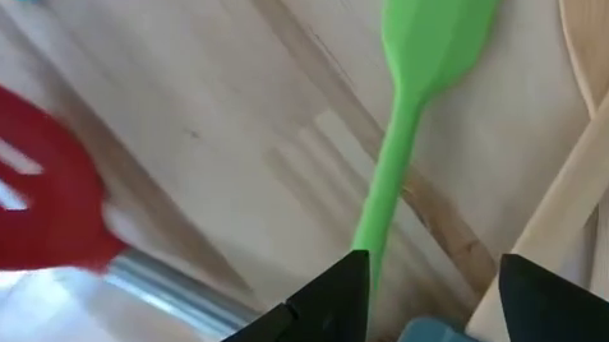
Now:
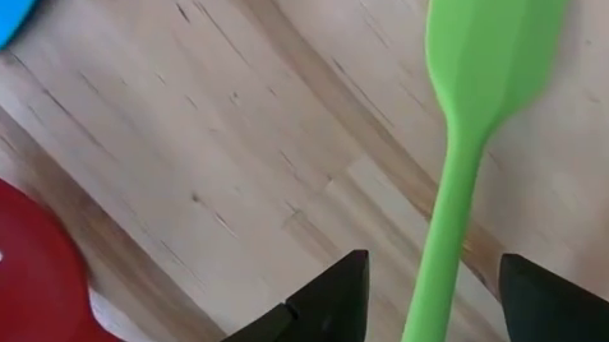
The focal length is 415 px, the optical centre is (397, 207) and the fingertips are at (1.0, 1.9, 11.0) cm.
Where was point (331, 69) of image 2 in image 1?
[305, 32]
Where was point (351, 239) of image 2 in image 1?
[315, 175]
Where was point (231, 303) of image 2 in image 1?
[220, 222]
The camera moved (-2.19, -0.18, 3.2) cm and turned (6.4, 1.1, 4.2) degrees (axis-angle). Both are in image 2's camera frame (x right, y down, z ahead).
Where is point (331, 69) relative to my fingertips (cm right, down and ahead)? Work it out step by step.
In image 1: (305, 32)
Lens distortion: small
Corrected for the turn = (305, 32) rotated by (-6.4, -1.1, -4.2) degrees = (290, 91)
Shift in x = 290 - 331 = -41 px
Pixels from centre = 290 - 397 = -107 px
Depth = (focal length × move right - pixels from centre × move ahead) / shift = (415 × (-2.19) - (-107) × 3.2) / (-41) = (-908.85 - (-342.4)) / (-41) = -566.45 / (-41) = 13.8 cm
Right of the camera = (x - centre x) × depth / focal length = (331 - 397) × 13.8 / 415 = -2.2 cm
Down from the camera = (y - centre y) × depth / focal length = (69 - 207) × 13.8 / 415 = -4.6 cm
Offset = (right, down, depth) - fingertips = (-2.2, -4.6, 13.8) - (1.0, 1.9, 11.0) = (-3.2, -6.5, 2.8) cm
Between the fingers? no
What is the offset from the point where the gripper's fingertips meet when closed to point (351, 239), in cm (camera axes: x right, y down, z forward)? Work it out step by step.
In image 1: (315, 175)
Lens distortion: small
Corrected for the turn = (315, 175) rotated by (-6.4, -1.1, -4.2) degrees = (306, 228)
Shift in x = 306 - 351 = -45 px
Pixels from centre = 306 - 397 = -91 px
Depth = (focal length × move right - pixels from centre × move ahead) / shift = (415 × (-2.19) - (-91) × 3.2) / (-45) = (-908.85 - (-291.2)) / (-45) = -617.65 / (-45) = 13.7 cm
Right of the camera = (x - centre x) × depth / focal length = (351 - 397) × 13.7 / 415 = -1.5 cm
Down from the camera = (y - centre y) × depth / focal length = (239 - 207) × 13.7 / 415 = 1.1 cm
Offset = (right, down, depth) - fingertips = (-1.5, 1.1, 13.7) - (1.0, 1.9, 11.0) = (-2.5, -0.8, 2.7) cm
Between the fingers? no
